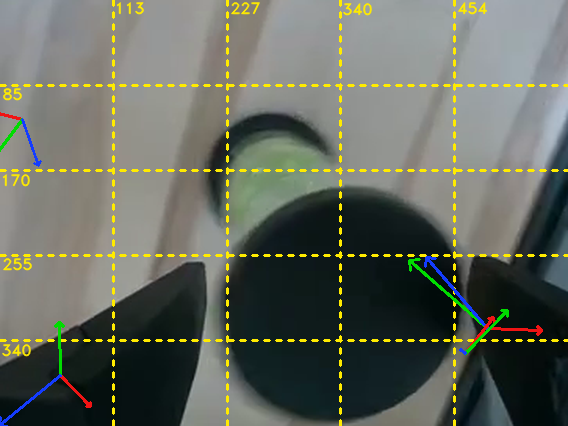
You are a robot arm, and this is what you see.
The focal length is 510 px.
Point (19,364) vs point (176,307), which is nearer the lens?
Point (19,364) sits closer.
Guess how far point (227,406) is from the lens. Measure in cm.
Roughly 21.4 cm from the viewpoint.
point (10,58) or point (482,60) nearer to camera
Point (10,58), it seems.
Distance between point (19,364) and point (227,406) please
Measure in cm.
16.2 cm or so.
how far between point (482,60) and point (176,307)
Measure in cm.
roughly 15.0 cm
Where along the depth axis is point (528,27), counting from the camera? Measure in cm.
It's roughly 18.0 cm from the lens.
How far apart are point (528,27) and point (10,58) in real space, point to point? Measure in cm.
17.8 cm
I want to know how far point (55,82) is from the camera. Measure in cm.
It's 16.1 cm away.
